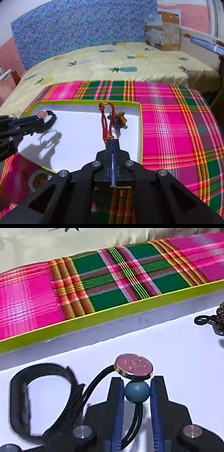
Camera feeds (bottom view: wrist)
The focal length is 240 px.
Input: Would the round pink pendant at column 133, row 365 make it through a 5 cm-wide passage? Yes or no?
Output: Yes.
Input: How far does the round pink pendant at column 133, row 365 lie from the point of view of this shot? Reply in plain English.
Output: The round pink pendant at column 133, row 365 sits about 13 cm away.
